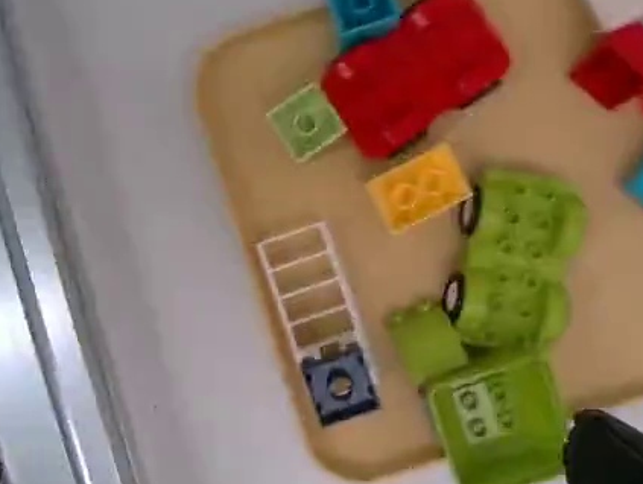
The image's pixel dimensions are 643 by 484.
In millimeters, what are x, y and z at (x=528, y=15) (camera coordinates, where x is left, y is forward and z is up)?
(-119, 346, 130)

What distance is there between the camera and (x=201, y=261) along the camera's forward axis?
0.35 meters

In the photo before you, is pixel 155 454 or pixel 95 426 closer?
pixel 95 426

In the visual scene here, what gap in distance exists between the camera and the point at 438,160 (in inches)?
12.81

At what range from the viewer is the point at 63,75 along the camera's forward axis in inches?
13.37

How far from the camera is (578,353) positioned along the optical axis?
35.9 cm

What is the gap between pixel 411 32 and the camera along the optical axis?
1.045ft

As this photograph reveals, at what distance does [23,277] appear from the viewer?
319 mm

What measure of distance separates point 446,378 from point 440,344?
0.058ft

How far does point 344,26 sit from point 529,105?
120mm

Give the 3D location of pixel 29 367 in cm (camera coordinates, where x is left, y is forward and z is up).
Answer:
(16.2, 31.9, -7.0)

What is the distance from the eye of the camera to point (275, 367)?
0.35 m

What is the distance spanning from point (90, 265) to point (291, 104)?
15.3 centimetres

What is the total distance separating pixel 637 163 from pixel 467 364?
155mm

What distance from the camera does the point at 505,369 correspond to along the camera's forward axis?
317mm

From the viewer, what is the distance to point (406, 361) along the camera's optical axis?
13.01 inches

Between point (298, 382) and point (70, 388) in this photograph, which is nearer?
point (70, 388)

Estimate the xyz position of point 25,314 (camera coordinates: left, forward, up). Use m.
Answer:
(0.164, 0.317, -0.040)

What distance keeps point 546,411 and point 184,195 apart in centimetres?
23.7

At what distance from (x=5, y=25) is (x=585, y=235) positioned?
0.36 meters
